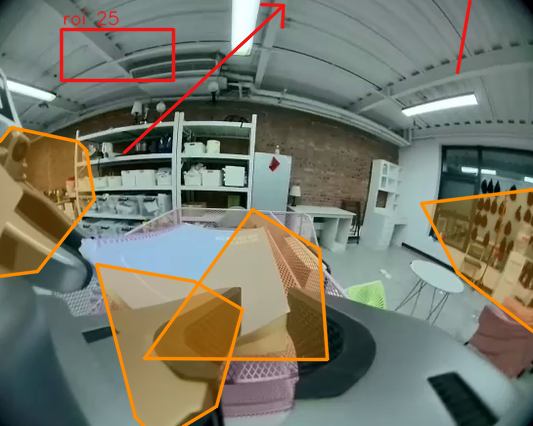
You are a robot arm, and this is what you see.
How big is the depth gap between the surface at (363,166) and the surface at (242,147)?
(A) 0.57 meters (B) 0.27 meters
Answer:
A
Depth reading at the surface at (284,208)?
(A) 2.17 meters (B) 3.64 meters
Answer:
A
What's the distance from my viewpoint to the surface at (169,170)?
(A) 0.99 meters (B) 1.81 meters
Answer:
B
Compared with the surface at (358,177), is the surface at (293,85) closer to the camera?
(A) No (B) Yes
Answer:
B
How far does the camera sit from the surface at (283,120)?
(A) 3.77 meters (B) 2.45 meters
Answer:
B
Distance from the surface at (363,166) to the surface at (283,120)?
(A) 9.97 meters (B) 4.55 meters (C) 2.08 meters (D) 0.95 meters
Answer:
C
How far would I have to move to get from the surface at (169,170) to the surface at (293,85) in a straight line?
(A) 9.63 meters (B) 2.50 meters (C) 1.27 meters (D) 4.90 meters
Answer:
B
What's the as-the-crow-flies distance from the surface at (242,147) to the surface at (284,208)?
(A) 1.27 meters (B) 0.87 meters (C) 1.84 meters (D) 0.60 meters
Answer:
A
